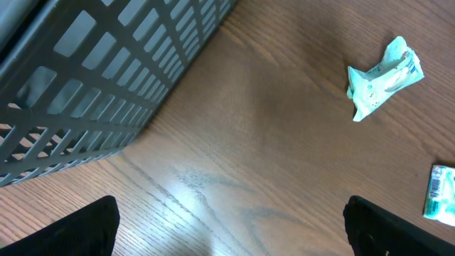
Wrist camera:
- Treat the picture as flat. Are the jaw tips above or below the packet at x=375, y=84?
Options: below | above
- below
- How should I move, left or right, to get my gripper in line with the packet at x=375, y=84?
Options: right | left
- right
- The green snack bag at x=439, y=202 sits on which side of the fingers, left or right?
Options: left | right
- right
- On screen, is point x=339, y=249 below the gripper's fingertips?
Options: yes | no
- yes
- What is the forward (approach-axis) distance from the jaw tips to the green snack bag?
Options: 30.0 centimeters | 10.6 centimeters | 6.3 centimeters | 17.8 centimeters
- 17.8 centimeters
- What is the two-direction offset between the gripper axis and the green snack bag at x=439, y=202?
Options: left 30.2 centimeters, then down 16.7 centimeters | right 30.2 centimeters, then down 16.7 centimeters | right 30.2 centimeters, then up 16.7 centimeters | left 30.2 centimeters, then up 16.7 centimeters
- right 30.2 centimeters, then down 16.7 centimeters
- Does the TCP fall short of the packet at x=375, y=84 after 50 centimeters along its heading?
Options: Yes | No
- No
